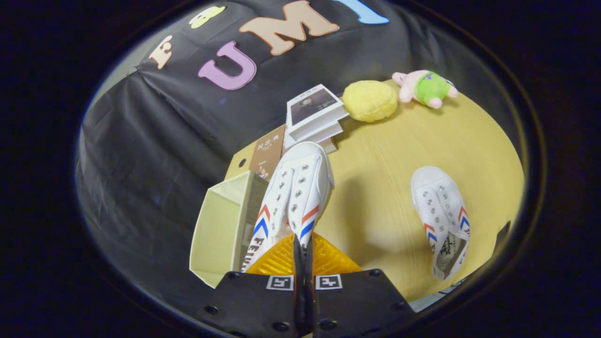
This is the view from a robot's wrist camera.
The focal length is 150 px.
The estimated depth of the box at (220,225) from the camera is 33.7 centimetres.
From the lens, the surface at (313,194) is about 14.0 centimetres away.
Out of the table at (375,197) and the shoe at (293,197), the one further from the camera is the table.
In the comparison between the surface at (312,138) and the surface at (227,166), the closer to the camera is the surface at (312,138).
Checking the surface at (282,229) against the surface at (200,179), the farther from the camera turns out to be the surface at (200,179).
